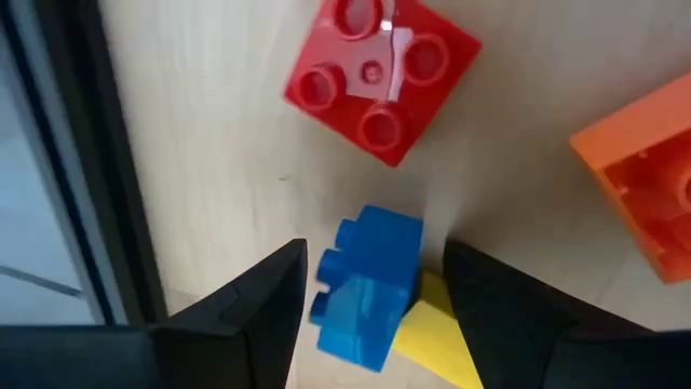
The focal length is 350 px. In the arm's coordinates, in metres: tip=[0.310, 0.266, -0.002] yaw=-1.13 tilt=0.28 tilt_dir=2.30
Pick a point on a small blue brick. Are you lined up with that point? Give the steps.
Small blue brick: pixel (367, 283)
Where the gripper would land: (380, 258)
Error right in the image ≈ 0.000 m
Error up in the image ≈ 0.008 m (measured parallel to the ground, though from here the point appears below the landing spot)
Image right, in the arm's axes = (cos(yaw), sin(yaw)) = (cos(-1.13), sin(-1.13)) = (0.427, -0.904)
Image up, in the arm's axes = (-sin(yaw), cos(yaw)) = (0.904, 0.427)
Move = error right × image right + error up × image up = 0.000 × (0.427, -0.904) + 0.008 × (0.904, 0.427) = (0.007, 0.003) m
Goal = tip + move = (0.310, 0.266) + (0.007, 0.003) = (0.317, 0.269) m
Length of the move = √(0.007² + 0.003²) = 0.008 m
Lined up (within 0.02 m)? 0.008 < 0.02, so yes
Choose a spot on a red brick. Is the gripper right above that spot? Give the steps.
Red brick: pixel (381, 66)
Where the gripper would land: (380, 258)
Error right in the image ≈ 0.000 m
Error up in the image ≈ 0.057 m
Image right, in the arm's axes = (cos(yaw), sin(yaw)) = (cos(-1.13), sin(-1.13)) = (0.427, -0.904)
Image up, in the arm's axes = (-sin(yaw), cos(yaw)) = (0.904, 0.427)
Move = error right × image right + error up × image up = 0.000 × (0.427, -0.904) + 0.057 × (0.904, 0.427) = (0.052, 0.024) m
Goal = tip + move = (0.310, 0.266) + (0.052, 0.024) = (0.362, 0.290) m
Length of the move = √(0.052² + 0.024²) = 0.057 m
Lined up (within 0.02 m)? 0.057 ≥ 0.02, so no
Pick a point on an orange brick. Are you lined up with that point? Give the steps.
Orange brick: pixel (641, 168)
Where the gripper would land: (380, 258)
Error right in the image ≈ 0.050 m
Error up in the image ≈ 0.041 m
Image right, in the arm's axes = (cos(yaw), sin(yaw)) = (cos(-1.13), sin(-1.13)) = (0.427, -0.904)
Image up, in the arm's axes = (-sin(yaw), cos(yaw)) = (0.904, 0.427)
Move = error right × image right + error up × image up = 0.050 × (0.427, -0.904) + 0.041 × (0.904, 0.427) = (0.058, -0.028) m
Goal = tip + move = (0.310, 0.266) + (0.058, -0.028) = (0.368, 0.238) m
Length of the move = √(0.058² + (-0.028)²) = 0.064 m
Lined up (within 0.02 m)? 0.064 ≥ 0.02, so no
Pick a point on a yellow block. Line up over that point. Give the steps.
Yellow block: pixel (432, 331)
Where the gripper would land: (380, 258)
Error right in the image ≈ 0.017 m
Error up in the image ≈ -0.015 m
Image right, in the arm's axes = (cos(yaw), sin(yaw)) = (cos(-1.13), sin(-1.13)) = (0.427, -0.904)
Image up, in the arm's axes = (-sin(yaw), cos(yaw)) = (0.904, 0.427)
Move = error right × image right + error up × image up = 0.017 × (0.427, -0.904) + (-0.015) × (0.904, 0.427) = (-0.006, -0.022) m
Goal = tip + move = (0.310, 0.266) + (-0.006, -0.022) = (0.304, 0.244) m
Length of the move = √((-0.006)² + (-0.022)²) = 0.023 m
Already lined up (within 0.02 m)? 0.023 ≥ 0.02, so no
